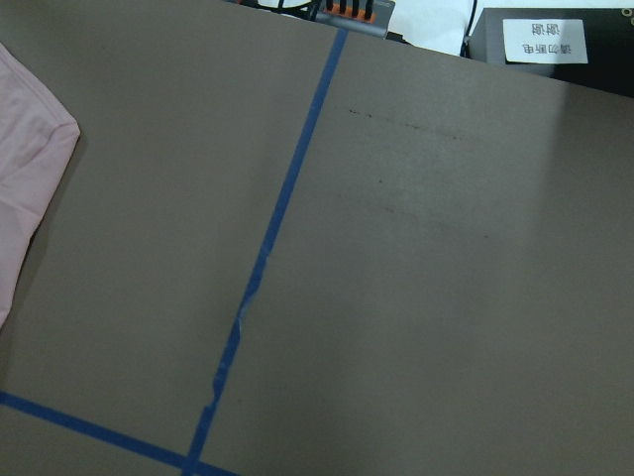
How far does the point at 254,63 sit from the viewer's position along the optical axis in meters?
0.429

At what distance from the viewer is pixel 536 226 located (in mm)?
386

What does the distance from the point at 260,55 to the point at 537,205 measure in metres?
0.284

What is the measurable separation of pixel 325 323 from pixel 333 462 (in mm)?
105

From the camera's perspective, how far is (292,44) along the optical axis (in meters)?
0.431

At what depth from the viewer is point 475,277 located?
37.9 cm

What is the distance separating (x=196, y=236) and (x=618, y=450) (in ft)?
1.230

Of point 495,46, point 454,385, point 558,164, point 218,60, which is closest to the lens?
point 454,385

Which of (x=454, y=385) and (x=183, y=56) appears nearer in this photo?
(x=454, y=385)

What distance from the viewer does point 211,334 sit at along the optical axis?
0.377m

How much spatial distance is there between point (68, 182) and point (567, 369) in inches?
17.74

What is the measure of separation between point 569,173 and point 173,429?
0.392 metres

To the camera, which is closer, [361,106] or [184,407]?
[184,407]

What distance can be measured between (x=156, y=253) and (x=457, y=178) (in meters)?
0.268

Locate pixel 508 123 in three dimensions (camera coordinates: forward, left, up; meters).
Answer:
(0.406, -0.169, 0.100)

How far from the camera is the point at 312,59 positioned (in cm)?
42.7

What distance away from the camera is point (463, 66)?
0.419 metres

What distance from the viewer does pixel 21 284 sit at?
0.393 m

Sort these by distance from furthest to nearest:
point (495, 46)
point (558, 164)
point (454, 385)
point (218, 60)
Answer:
1. point (495, 46)
2. point (218, 60)
3. point (558, 164)
4. point (454, 385)

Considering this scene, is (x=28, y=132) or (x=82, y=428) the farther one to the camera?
(x=28, y=132)

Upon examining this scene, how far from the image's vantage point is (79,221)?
403mm

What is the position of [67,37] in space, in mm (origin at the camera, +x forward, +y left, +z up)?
(443, 243, 193)

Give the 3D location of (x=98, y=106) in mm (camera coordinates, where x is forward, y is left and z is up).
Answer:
(426, 205, 121)
